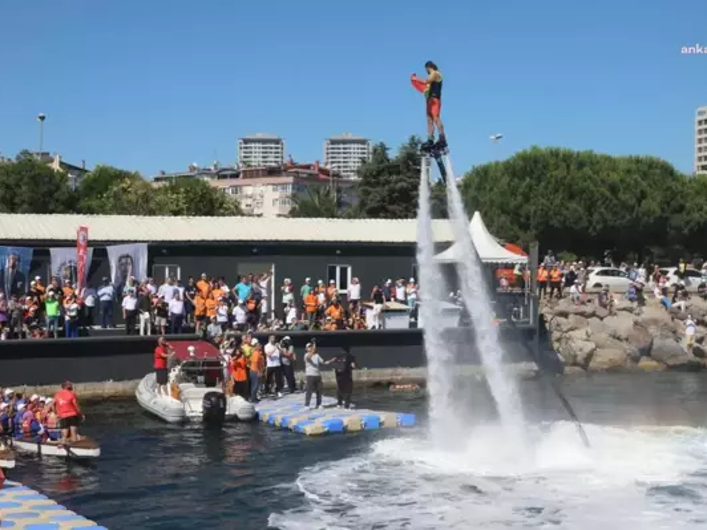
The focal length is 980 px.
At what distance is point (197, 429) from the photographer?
102 ft

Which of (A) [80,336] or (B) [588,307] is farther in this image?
(B) [588,307]

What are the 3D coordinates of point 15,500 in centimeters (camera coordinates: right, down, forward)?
(-689, 479, 2003)

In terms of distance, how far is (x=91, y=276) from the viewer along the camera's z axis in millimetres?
39981

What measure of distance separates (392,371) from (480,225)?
8380 mm

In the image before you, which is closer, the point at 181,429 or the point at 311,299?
the point at 181,429

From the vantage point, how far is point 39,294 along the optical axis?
36767 mm

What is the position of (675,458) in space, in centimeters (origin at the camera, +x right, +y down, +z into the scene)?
(817, 492, 2486)

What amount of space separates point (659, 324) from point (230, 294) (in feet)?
79.3

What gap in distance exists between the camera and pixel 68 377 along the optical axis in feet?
119

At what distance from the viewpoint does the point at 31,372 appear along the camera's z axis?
35516 mm

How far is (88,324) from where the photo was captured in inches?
1501

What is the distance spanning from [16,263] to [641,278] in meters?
36.4

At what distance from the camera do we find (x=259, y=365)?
3517 cm

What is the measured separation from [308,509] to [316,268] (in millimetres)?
24037

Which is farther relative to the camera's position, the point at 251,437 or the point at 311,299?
the point at 311,299

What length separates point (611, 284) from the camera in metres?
60.2

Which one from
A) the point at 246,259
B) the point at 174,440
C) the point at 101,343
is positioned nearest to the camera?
the point at 174,440

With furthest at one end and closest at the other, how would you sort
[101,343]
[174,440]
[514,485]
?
[101,343] > [174,440] > [514,485]

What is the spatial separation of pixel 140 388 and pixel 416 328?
12.8 meters

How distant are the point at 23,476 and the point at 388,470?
906 cm

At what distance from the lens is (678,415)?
112ft

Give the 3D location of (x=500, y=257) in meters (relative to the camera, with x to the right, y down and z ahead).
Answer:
(6.44, -0.35, 43.04)
